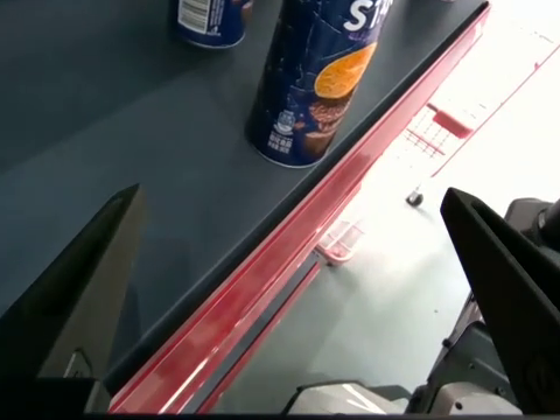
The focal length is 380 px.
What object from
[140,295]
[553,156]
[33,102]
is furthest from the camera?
[553,156]

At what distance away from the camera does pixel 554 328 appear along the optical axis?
81mm

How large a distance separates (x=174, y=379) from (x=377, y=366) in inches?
43.62

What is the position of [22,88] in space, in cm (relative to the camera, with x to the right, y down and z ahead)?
(-17.7, -8.4, 25.7)

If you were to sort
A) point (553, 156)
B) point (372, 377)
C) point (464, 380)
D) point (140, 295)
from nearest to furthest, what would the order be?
point (140, 295)
point (464, 380)
point (372, 377)
point (553, 156)

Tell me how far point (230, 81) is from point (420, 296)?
126.0cm

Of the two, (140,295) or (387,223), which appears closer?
(140,295)

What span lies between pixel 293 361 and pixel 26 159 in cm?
99.7

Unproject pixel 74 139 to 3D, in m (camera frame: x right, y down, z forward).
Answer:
(-0.134, -0.046, 0.244)

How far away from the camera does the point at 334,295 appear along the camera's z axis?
1245mm

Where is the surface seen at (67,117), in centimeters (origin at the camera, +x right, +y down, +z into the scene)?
(-14.4, -6.2, 25.2)

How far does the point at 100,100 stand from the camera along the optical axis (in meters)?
0.267

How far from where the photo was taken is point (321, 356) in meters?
1.128

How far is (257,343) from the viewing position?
102.4 centimetres

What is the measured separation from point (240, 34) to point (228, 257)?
188 millimetres

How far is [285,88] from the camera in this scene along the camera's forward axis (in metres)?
0.238

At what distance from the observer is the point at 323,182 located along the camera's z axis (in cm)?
28.8

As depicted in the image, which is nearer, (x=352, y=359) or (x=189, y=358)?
(x=189, y=358)

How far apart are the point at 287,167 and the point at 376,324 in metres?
1.092

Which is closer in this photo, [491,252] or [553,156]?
[491,252]

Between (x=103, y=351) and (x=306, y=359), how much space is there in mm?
1104

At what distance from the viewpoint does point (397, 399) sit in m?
0.995

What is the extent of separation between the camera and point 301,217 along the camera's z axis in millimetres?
274
